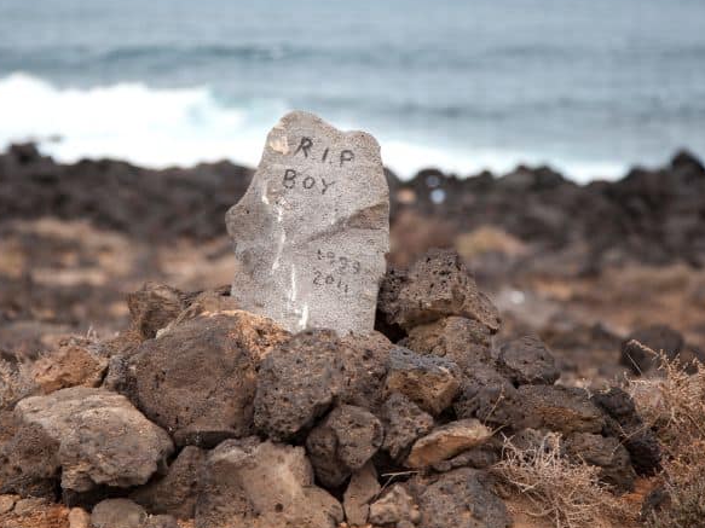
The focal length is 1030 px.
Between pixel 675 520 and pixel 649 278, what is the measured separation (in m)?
11.5

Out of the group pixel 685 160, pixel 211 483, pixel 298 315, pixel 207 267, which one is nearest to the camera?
pixel 211 483

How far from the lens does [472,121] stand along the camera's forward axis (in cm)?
3620

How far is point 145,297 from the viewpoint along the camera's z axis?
601cm

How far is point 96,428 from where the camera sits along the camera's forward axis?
487 centimetres

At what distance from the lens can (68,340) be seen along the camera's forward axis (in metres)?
5.91

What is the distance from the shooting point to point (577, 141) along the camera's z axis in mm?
33186

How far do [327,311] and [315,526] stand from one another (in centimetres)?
143

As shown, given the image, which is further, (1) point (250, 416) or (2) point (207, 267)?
(2) point (207, 267)

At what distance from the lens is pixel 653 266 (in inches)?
644

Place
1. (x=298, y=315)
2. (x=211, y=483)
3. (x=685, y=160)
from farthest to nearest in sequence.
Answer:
(x=685, y=160) → (x=298, y=315) → (x=211, y=483)

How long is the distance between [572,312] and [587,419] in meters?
9.04

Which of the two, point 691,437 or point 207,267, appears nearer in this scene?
point 691,437

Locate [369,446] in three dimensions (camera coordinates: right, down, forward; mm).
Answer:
(78, 847, 4792)

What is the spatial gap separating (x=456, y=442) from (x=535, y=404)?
1.96 feet

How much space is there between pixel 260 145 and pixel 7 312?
20679 mm

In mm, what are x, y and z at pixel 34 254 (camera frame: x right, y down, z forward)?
(-5037, -153, 16196)

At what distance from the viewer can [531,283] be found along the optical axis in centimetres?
1579

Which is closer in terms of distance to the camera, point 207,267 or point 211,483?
point 211,483

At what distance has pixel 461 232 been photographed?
59.4ft

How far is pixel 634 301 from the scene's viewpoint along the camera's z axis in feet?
49.1

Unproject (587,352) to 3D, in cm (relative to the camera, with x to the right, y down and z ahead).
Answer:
(234, 88, 1032)

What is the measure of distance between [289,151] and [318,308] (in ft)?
3.03
